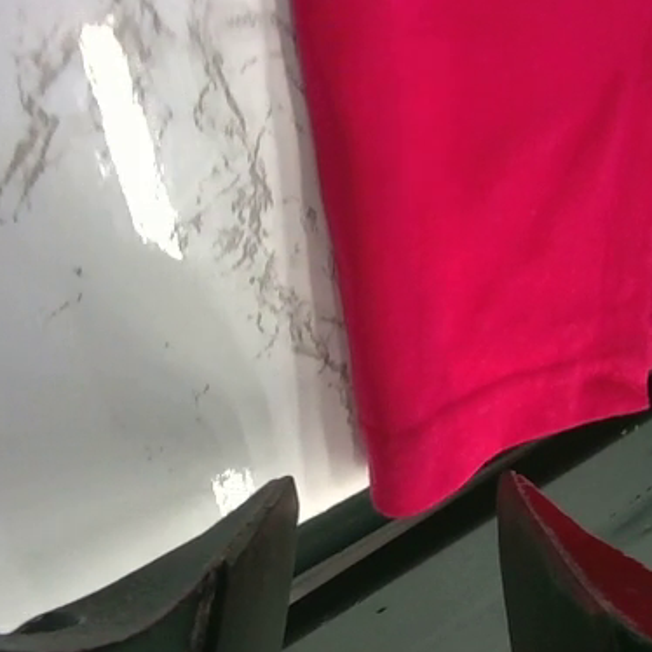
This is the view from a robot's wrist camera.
(1) Would the gripper still be short of the red cloth @ <567, 169> after advancing 20 centimetres in the direction it points?
Solution: Nope.
(2) Is the gripper's aim off the red cloth @ <567, 169> by no more than 3 centimetres?
Solution: Nope.
